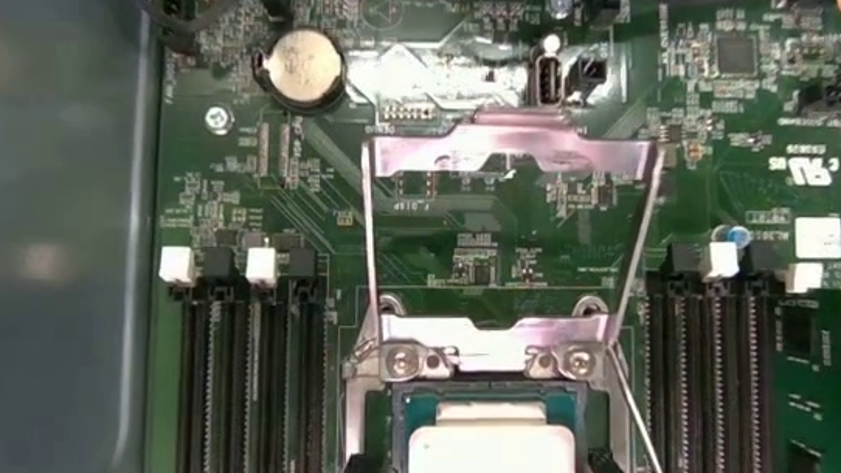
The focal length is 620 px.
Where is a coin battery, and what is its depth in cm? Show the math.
Pixel: (304, 67)
Edge pixels: (273, 39), (337, 103)
Size in pixels = sqrt((337 - 273)^2 + (103 - 39)^2) = 91 px
True size: about 2.4 cm
Depth = focal length * true size / size in pixels = 620 * 2.4 / 91 = 16.4 cm
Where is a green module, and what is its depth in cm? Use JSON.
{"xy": [816, 421], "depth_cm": 14.7}
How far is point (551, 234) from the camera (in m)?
0.170
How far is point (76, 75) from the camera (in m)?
0.131
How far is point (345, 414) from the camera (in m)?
0.162
